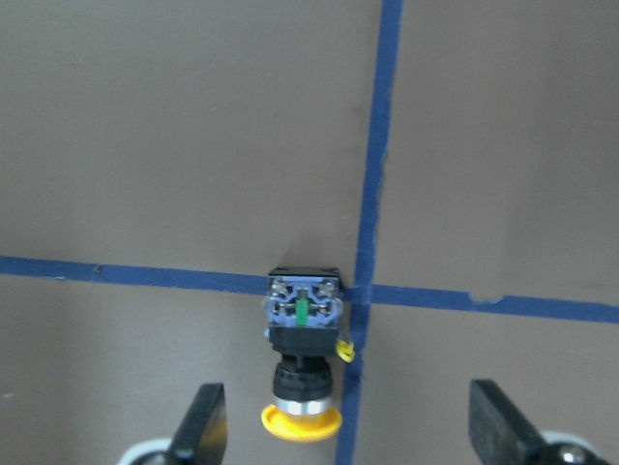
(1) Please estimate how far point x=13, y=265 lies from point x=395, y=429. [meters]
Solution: 0.221
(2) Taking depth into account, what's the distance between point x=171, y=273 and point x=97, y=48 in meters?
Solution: 0.119
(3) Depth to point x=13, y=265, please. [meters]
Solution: 0.239
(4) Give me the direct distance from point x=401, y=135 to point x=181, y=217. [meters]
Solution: 0.119
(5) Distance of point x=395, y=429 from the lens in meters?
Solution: 0.237
